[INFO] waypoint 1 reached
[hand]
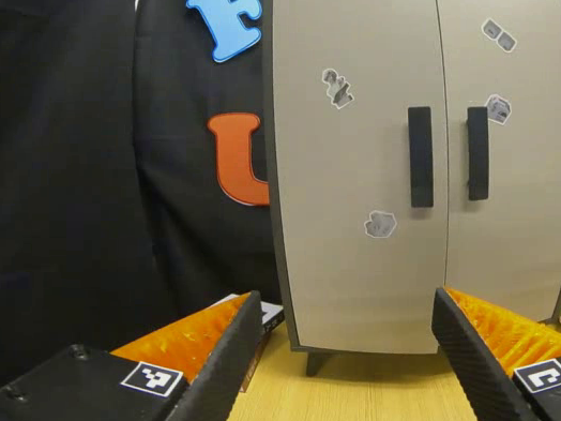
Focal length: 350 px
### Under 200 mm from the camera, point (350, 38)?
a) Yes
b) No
b) No

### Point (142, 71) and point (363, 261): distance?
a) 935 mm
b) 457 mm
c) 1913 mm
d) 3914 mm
a) 935 mm

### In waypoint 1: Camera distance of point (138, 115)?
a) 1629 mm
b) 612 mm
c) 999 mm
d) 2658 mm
c) 999 mm

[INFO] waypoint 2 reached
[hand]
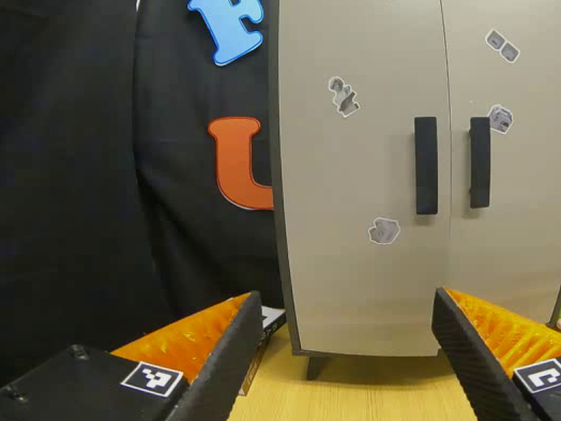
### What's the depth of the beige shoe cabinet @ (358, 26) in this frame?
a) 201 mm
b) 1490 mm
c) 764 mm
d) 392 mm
d) 392 mm

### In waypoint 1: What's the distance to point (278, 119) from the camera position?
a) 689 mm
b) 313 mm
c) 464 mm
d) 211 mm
c) 464 mm

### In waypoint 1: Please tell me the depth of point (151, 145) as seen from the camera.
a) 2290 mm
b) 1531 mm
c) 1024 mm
c) 1024 mm

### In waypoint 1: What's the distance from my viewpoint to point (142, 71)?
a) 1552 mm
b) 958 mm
b) 958 mm

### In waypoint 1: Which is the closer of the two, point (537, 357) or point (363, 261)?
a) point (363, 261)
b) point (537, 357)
b) point (537, 357)

